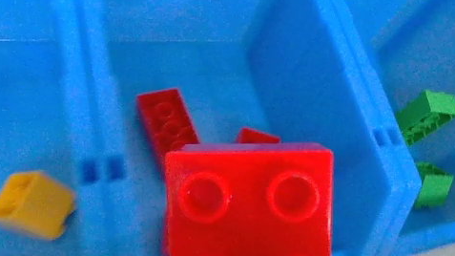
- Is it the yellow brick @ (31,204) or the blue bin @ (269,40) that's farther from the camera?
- The blue bin.
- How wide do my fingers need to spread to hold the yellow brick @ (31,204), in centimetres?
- 4.2 cm.
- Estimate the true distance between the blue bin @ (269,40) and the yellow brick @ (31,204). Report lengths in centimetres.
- 21.3 cm.
